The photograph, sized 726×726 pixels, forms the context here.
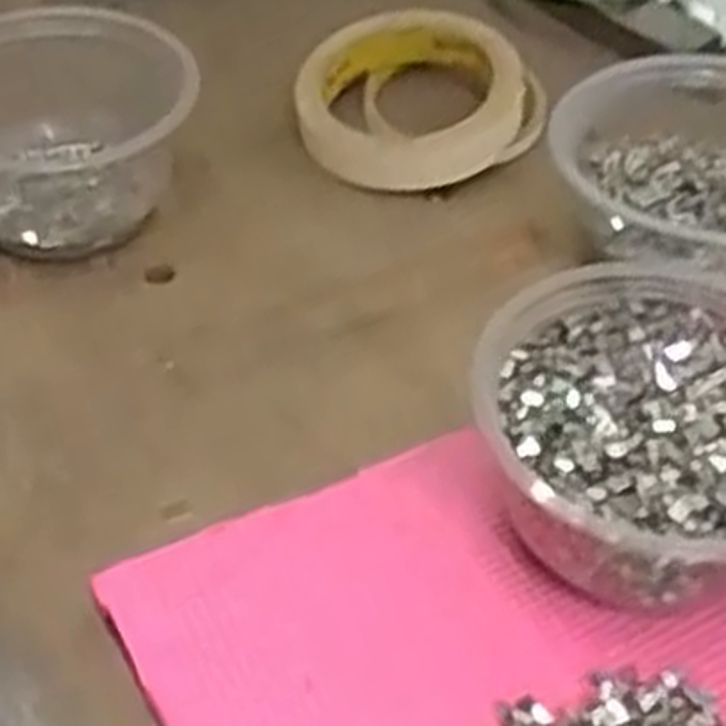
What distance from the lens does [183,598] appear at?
440 millimetres

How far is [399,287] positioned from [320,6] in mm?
161

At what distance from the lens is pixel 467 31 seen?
62.0 cm

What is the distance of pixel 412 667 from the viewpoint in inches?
16.84

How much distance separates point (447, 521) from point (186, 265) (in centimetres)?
16.1

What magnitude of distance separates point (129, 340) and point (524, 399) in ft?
0.557

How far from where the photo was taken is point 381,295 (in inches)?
21.80

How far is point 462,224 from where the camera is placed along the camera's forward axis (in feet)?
1.913

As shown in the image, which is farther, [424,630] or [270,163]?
[270,163]

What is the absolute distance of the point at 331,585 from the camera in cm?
44.8

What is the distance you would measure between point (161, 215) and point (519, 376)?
196 mm

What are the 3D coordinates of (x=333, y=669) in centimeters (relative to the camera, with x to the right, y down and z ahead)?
(-0.9, 9.3, 42.7)

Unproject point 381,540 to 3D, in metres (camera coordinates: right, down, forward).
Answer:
(0.006, 0.058, 0.461)

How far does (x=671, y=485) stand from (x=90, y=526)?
0.191 m

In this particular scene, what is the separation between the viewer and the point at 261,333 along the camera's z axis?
0.539 m

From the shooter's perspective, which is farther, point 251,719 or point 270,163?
point 270,163

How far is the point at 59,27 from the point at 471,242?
0.635 feet

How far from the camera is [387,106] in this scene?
650mm

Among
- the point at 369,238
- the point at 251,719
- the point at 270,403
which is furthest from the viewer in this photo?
the point at 369,238

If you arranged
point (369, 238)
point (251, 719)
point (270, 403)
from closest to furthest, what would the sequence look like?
point (251, 719) → point (270, 403) → point (369, 238)

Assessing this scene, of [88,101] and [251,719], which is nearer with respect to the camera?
[251,719]

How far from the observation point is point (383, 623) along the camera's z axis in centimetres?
43.9

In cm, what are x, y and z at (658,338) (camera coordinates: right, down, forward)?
(9.4, -0.8, 45.3)
